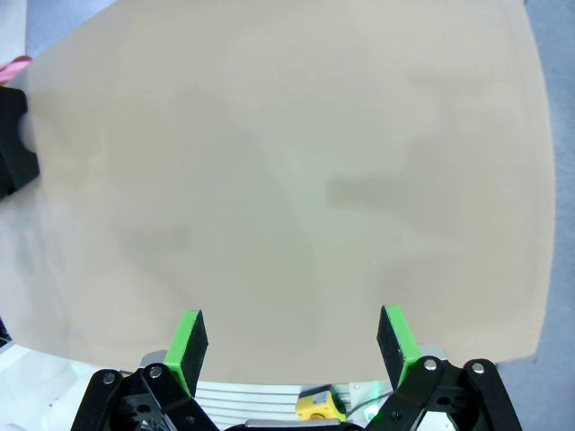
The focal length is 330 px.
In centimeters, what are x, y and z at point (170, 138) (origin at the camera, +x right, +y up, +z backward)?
(-14.3, 10.3, -37.7)

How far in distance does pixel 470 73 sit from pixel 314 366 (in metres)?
0.416

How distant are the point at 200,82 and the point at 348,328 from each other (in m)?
0.350

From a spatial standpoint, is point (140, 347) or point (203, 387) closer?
point (140, 347)

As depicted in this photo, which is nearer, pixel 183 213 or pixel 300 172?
pixel 300 172

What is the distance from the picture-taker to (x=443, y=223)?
0.335 m

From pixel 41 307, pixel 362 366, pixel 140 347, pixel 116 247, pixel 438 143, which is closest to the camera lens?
pixel 438 143

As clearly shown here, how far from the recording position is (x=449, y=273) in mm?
348

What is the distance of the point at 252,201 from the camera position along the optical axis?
0.377 meters

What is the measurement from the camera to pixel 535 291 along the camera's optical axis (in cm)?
32.6

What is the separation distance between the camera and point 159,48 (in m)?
0.349

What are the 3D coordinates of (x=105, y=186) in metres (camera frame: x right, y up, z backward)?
(-0.259, 0.052, -0.419)

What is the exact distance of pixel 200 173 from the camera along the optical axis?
0.381m

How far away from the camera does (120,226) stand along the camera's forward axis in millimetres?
431

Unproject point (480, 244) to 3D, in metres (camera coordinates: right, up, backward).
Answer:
(0.222, -0.026, -0.330)

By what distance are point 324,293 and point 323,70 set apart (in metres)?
0.256

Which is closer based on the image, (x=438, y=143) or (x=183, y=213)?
(x=438, y=143)

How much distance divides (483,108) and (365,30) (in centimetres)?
15.1

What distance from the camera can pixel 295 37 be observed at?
0.315 m

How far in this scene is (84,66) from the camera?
1.235ft

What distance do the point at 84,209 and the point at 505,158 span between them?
0.572 metres

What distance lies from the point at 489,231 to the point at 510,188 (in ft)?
0.183

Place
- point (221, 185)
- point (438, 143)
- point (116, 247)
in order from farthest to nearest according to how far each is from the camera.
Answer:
point (116, 247), point (221, 185), point (438, 143)
